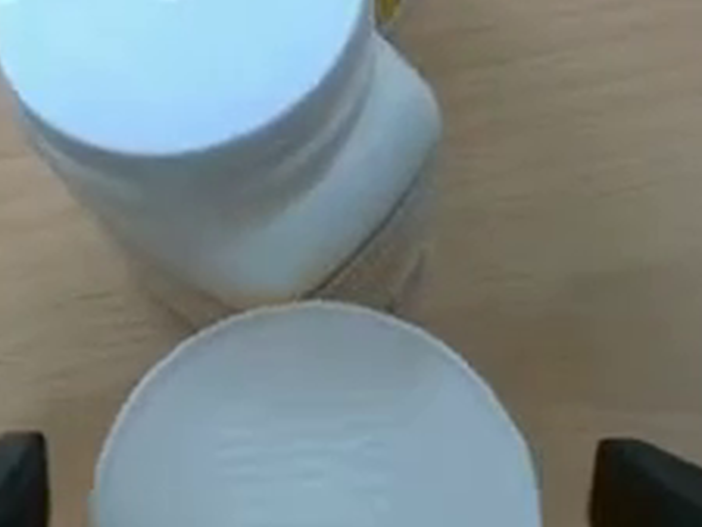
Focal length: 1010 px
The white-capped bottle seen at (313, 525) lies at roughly 4 in from the camera.
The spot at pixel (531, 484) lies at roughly 4 in from the camera.
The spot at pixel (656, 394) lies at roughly 7 in from the camera.
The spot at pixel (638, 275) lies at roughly 7 in from the camera.
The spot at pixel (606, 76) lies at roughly 7 in from the camera.
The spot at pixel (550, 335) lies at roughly 7 in from the camera.
